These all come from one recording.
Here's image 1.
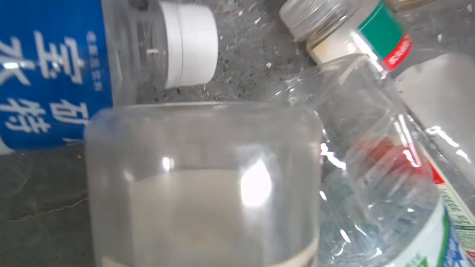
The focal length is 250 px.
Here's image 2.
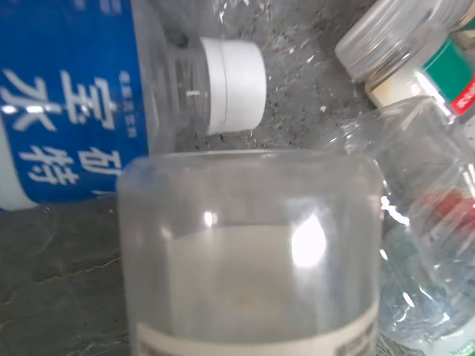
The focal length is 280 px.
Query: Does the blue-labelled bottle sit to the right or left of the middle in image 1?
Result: left
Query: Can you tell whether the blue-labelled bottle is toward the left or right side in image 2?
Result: left
